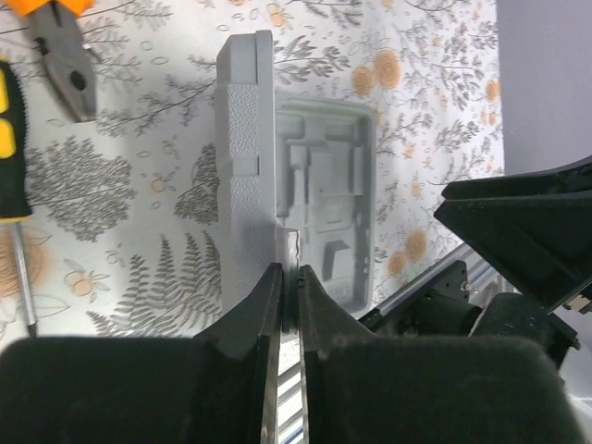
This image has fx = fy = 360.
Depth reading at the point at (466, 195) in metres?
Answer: 0.26
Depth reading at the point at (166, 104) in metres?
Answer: 0.24
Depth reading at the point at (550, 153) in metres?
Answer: 0.55
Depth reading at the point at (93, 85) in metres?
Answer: 0.20
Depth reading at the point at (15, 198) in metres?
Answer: 0.19
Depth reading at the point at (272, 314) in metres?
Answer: 0.09
